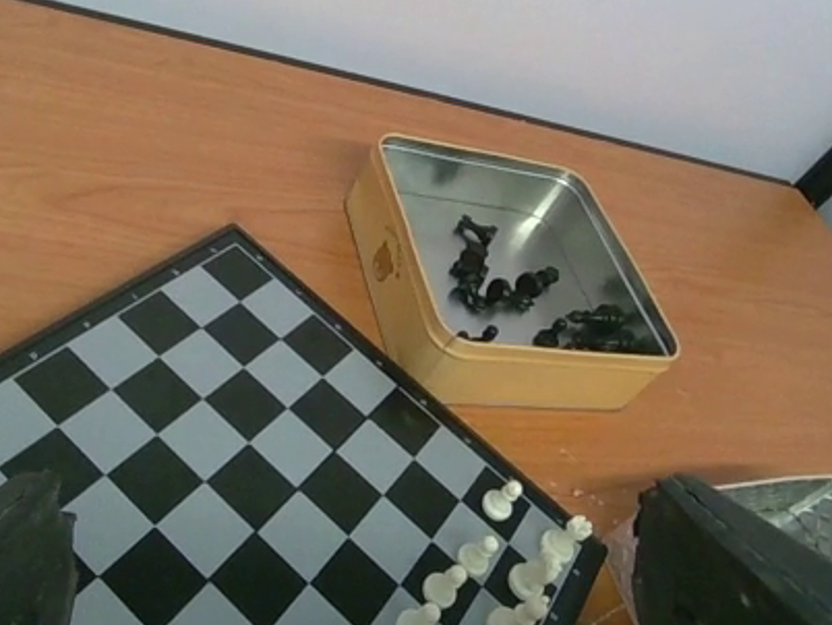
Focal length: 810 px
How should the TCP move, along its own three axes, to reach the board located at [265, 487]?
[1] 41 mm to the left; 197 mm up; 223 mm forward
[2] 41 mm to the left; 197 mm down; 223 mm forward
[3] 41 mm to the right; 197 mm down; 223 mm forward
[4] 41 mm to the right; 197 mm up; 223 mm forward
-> [2] 41 mm to the left; 197 mm down; 223 mm forward
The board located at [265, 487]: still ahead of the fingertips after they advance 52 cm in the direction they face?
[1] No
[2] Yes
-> [1] No
